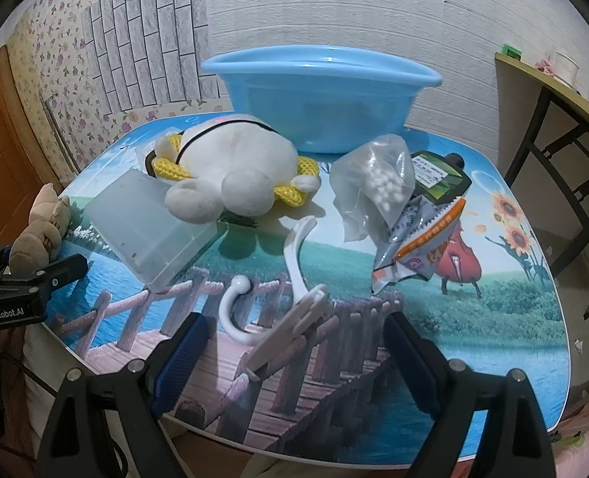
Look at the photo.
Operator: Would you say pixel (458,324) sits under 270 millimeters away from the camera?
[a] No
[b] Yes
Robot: b
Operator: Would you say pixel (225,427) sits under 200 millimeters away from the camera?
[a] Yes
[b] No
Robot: a
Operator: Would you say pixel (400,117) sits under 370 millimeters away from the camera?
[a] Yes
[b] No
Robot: a
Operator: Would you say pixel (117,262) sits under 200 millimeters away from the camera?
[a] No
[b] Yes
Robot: b
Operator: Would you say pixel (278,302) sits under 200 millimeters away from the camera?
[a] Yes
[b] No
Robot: a
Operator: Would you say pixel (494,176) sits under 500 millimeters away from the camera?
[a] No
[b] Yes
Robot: b
